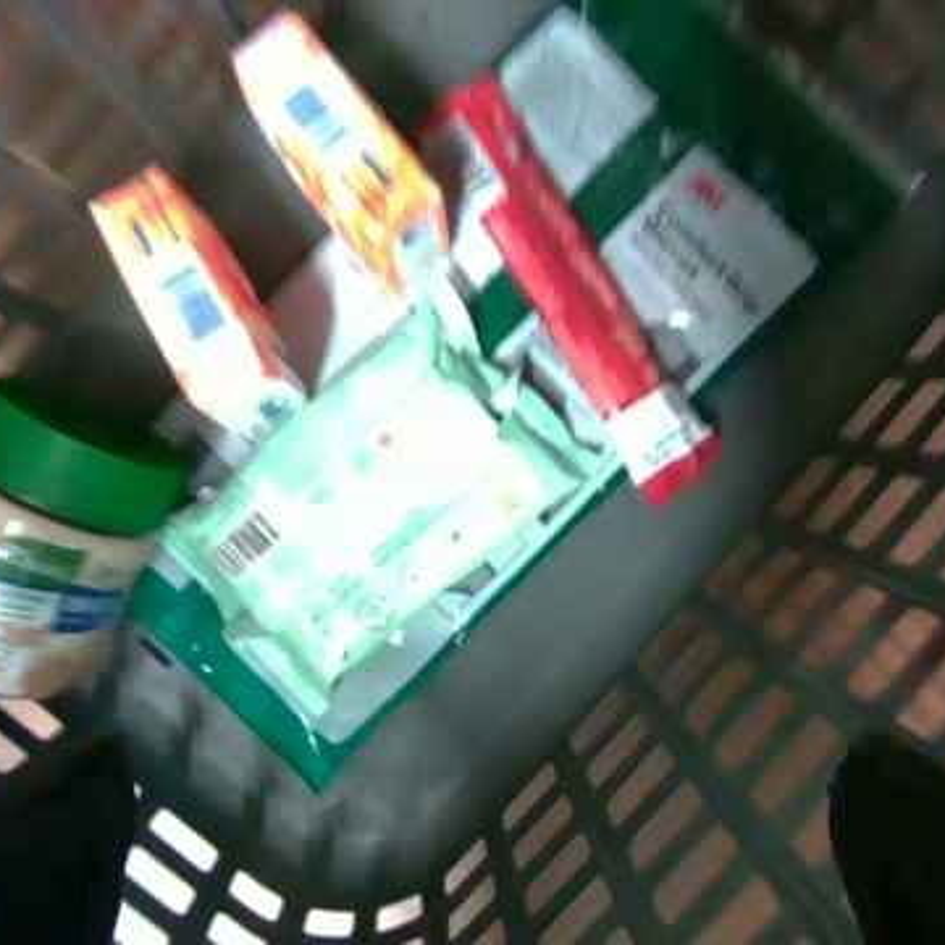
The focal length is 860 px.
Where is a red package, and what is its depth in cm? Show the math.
Location: (665, 442)
Opposite edges: (447, 98), (686, 484)
Span in pixels = sqrt((686 - 447)^2 + (484 - 98)^2) = 454 px
Real span ≈ 15.7 cm
Distance = focal length * real span / span in pixels = 860 * 15.7 / 454 = 29.7 cm
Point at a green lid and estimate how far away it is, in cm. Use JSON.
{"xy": [64, 458], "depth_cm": 24.1}
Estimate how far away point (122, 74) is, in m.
0.23
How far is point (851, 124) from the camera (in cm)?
30.0
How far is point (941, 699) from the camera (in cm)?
18.5
